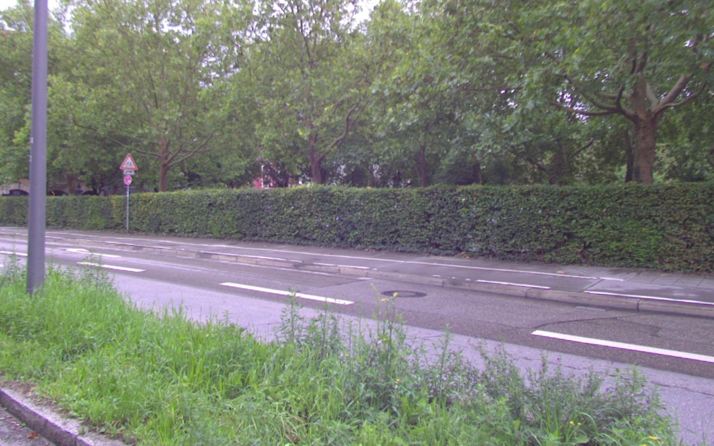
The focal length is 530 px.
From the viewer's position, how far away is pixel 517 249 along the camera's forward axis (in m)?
13.2

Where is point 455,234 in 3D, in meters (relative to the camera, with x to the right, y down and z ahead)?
(2.65, 0.30, 14.62)

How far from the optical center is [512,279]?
1068 cm

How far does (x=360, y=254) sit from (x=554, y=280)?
5932 millimetres

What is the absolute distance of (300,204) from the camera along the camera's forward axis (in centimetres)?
1760

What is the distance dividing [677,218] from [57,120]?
24.6 meters

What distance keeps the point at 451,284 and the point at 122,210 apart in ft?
64.1

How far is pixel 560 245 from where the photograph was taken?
1310 cm

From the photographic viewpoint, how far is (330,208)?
1682 centimetres

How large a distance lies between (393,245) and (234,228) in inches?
276

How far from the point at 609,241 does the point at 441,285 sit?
4.20 meters

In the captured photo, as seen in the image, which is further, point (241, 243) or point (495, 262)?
point (241, 243)

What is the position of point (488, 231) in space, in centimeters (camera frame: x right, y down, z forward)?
(330, 20, 1369)

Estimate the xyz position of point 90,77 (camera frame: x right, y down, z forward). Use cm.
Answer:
(-1689, -897, 3218)

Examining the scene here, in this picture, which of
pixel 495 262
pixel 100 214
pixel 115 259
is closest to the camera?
pixel 495 262

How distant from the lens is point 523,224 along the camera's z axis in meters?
13.0

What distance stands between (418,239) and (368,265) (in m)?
2.83

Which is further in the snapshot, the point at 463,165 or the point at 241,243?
the point at 463,165

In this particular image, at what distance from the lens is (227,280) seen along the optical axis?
35.1ft

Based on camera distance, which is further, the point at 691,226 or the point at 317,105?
the point at 317,105

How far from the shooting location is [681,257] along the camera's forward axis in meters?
11.3

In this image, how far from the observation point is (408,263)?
43.2 feet

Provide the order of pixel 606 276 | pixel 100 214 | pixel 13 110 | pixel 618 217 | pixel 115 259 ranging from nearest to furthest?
1. pixel 606 276
2. pixel 618 217
3. pixel 115 259
4. pixel 100 214
5. pixel 13 110
